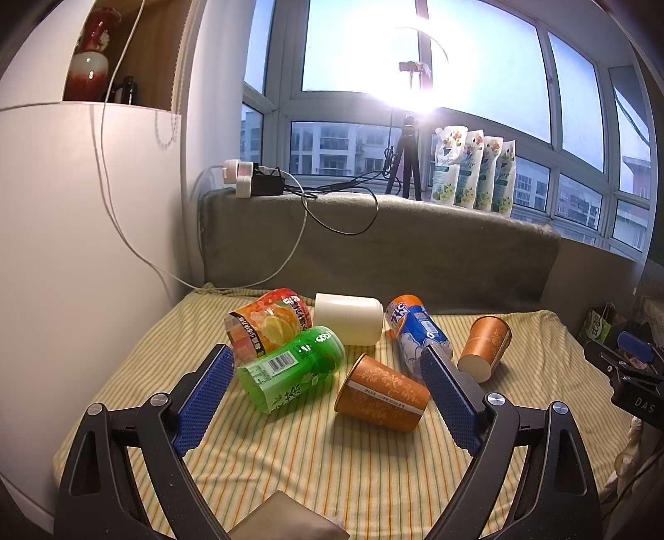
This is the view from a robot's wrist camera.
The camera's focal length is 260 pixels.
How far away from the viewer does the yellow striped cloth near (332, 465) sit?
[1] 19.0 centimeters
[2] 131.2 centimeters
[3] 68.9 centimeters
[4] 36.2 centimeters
1

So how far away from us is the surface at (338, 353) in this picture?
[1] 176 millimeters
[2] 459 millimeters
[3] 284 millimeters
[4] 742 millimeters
3

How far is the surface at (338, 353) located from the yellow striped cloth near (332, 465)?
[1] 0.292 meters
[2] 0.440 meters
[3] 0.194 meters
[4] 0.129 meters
4

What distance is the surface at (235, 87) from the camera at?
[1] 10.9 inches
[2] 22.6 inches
2

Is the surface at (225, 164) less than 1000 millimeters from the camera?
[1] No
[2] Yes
2

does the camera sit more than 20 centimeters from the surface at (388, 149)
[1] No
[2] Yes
2

